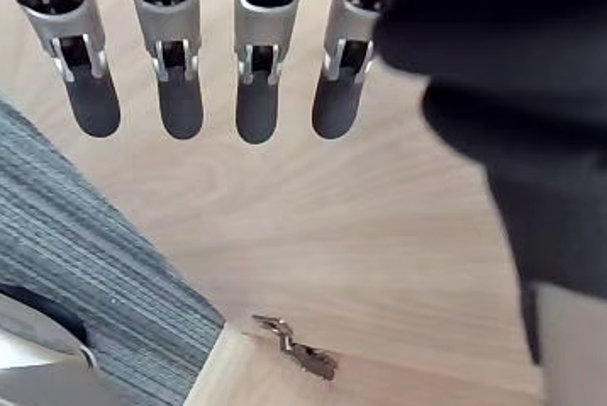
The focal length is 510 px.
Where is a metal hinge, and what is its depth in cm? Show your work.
Pixel: (300, 352)
Edges: (254, 315), (333, 374)
Span in pixels = √((333 - 254)² + (374 - 315)²) = 99 px
True span ≈ 10.5 cm
Distance from the camera = focal length × true span / span in pixels = 510 × 10.5 / 99 = 54.1 cm
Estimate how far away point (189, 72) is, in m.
0.14
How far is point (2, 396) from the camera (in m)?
0.15
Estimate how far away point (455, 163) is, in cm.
20.8
